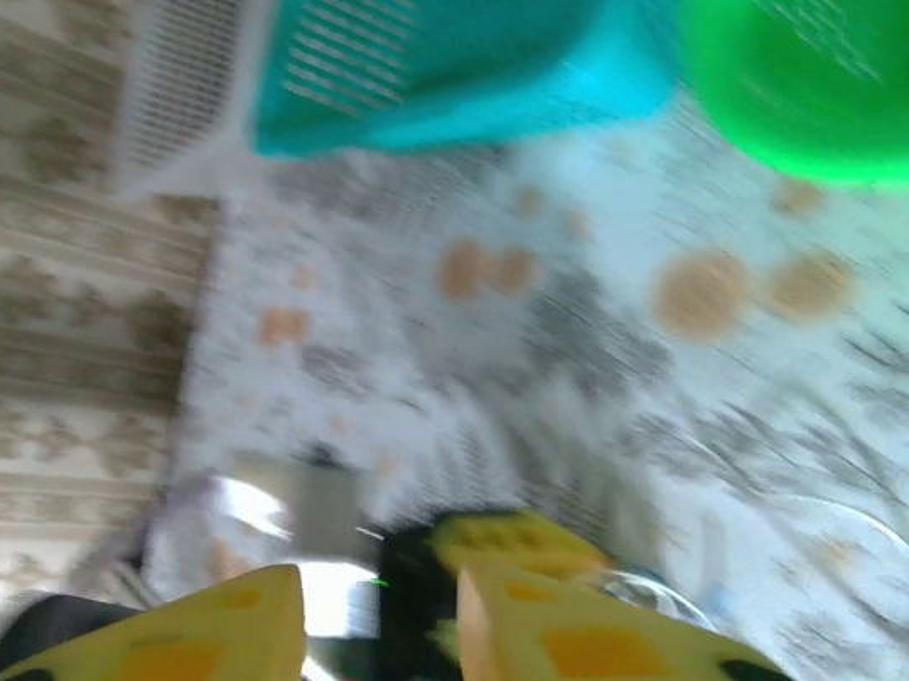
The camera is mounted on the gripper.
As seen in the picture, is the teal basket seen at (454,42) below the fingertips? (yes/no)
No.
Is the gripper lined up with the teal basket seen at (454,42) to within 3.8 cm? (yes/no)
No.
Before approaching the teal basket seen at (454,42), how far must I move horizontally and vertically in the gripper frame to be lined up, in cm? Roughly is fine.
Right by 6 cm, then up by 7 cm.
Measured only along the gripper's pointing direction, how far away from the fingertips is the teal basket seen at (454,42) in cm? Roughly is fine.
Roughly 41 cm.
